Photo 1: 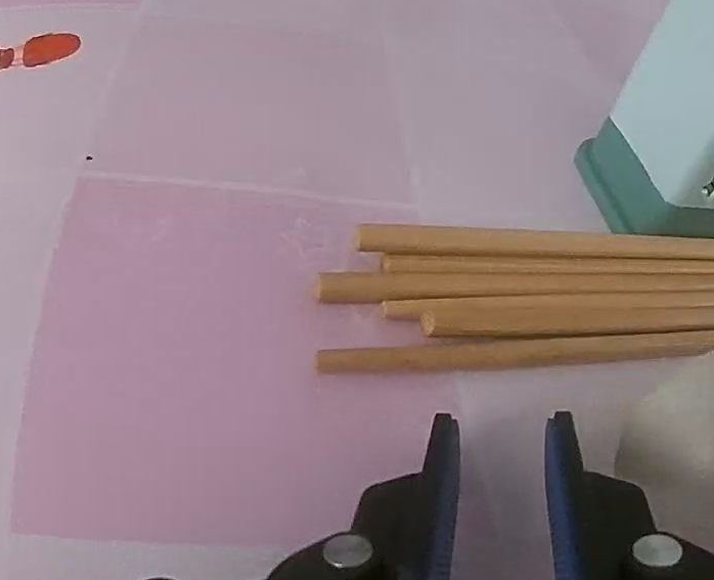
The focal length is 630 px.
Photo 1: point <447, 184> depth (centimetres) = 19.1
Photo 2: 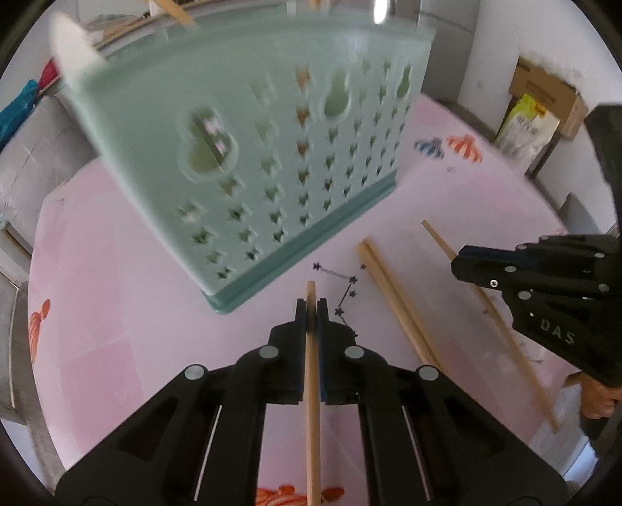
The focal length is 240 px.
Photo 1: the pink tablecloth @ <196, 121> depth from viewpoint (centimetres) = 18.6
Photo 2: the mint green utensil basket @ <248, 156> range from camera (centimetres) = 8.2
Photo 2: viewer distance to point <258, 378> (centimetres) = 6.2
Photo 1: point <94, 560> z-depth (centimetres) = 10.4
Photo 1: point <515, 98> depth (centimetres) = 23.3
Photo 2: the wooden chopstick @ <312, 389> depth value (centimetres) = 10.8
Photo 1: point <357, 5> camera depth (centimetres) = 25.5
